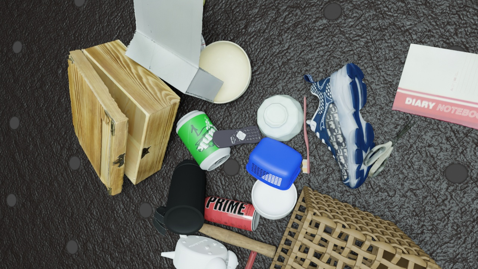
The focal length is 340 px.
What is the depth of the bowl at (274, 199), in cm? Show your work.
Edge pixels: (251, 198), (297, 198)
Physical span: about 10.7 cm
Span in pixels = 297 - 251 = 46 px
Distance from the camera = focal length * physical span / span in pixels = 340 * 10.7 / 46 = 79.1 cm
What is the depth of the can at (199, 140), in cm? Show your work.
Edge pixels: (185, 114), (221, 164)
Physical span: about 15.5 cm
Span in pixels = sqrt((221 - 185)^2 + (164 - 114)^2) = 62 px
Distance from the camera = focal length * physical span / span in pixels = 340 * 15.5 / 62 = 85.0 cm
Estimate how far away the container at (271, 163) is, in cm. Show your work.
Edge pixels: (251, 151), (298, 175)
Physical span: about 12.0 cm
Span in pixels = sqrt((298 - 251)^2 + (175 - 151)^2) = 53 px
Distance from the camera = focal length * physical span / span in pixels = 340 * 12.0 / 53 = 77.0 cm
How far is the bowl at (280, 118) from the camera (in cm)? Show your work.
Edge pixels: (280, 94), (280, 141)
Physical span: about 11.1 cm
Span in pixels = 141 - 94 = 47 px
Distance from the camera = focal length * physical span / span in pixels = 340 * 11.1 / 47 = 80.3 cm
